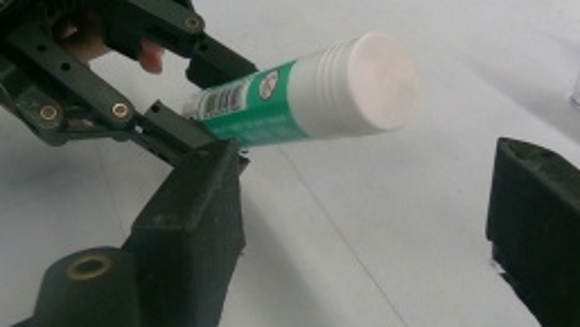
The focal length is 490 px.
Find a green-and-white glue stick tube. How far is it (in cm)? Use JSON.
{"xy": [341, 93], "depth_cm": 12.8}
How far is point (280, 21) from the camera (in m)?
0.366
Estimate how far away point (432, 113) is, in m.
0.282
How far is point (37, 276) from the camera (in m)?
0.234
